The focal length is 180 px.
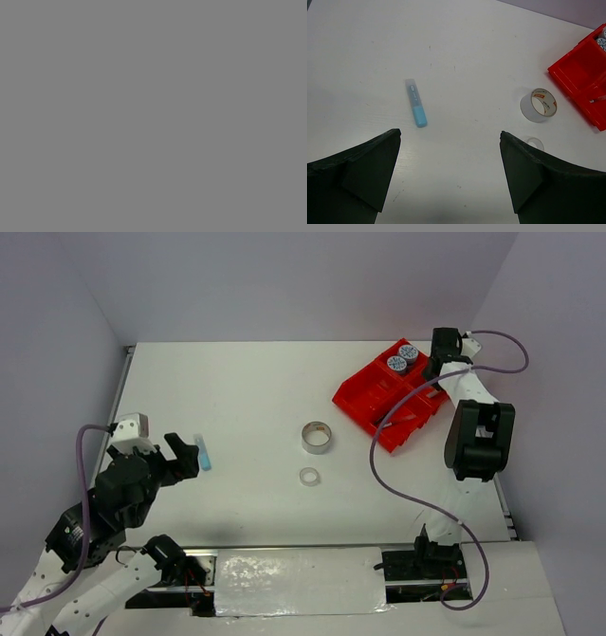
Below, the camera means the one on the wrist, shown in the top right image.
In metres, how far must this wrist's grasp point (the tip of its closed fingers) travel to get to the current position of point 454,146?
0.276

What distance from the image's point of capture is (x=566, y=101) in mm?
564

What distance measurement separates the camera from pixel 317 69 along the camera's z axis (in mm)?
392

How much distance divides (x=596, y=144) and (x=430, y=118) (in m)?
0.495

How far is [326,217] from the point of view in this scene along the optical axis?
0.230 feet

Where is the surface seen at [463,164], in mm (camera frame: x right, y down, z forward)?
(15, 115, 410)

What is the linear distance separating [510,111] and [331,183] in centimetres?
46.6

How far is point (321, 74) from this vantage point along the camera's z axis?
391 millimetres

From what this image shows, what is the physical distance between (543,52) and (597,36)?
0.693 feet

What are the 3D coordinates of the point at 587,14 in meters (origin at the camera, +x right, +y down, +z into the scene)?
(0.496, -0.374, 0.686)

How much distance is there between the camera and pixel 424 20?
519 mm

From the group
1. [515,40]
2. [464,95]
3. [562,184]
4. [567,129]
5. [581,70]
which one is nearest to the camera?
[562,184]

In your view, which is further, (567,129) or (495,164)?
(567,129)

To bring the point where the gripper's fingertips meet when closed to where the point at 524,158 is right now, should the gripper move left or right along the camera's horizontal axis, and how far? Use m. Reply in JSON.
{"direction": "right", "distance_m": 0.041}

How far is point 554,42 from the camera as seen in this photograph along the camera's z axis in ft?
2.119

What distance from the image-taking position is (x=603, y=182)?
0.149 ft

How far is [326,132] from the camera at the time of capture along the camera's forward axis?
0.357 metres

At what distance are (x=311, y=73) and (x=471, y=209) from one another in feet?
1.464

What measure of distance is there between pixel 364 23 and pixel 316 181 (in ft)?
1.666

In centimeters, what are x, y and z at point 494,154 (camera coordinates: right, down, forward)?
(9.0, 9.7, 43.9)

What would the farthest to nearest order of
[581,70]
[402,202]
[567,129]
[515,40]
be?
[581,70], [515,40], [567,129], [402,202]

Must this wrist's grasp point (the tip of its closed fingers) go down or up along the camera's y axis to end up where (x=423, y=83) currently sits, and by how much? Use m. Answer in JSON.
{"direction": "up", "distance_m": 0.090}

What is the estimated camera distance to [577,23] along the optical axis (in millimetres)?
725

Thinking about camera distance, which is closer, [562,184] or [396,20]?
[562,184]

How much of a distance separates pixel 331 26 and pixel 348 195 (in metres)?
0.500

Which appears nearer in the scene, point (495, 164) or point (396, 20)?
point (495, 164)

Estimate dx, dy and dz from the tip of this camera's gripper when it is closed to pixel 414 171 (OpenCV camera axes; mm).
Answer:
(-79, 102, 229)
